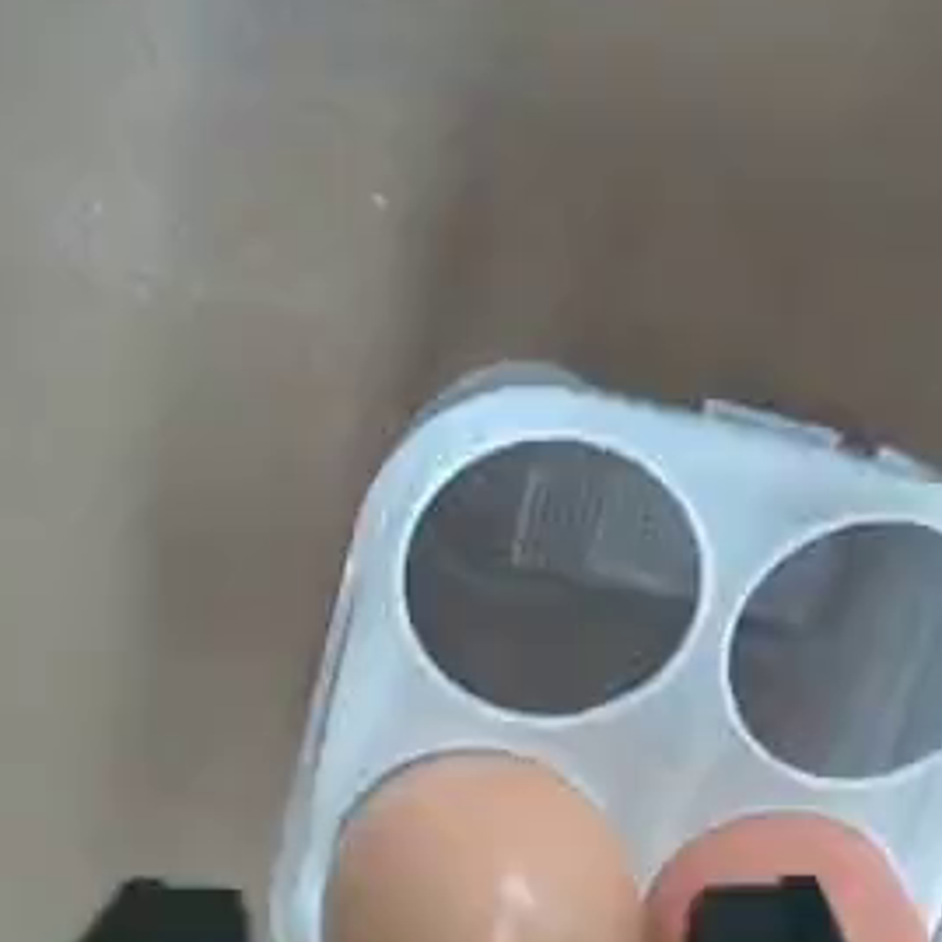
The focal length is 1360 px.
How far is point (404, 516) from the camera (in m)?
0.18
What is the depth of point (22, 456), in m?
0.20
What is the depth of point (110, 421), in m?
0.20
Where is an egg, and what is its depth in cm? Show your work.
Location: (485, 901)
Opposite edges: (323, 926), (639, 926)
Apparent size = 639 - 323 = 316 px
Actual size ≈ 4.1 cm
Depth = focal length · actual size / apparent size = 1360 · 4.1 / 316 = 17.6 cm
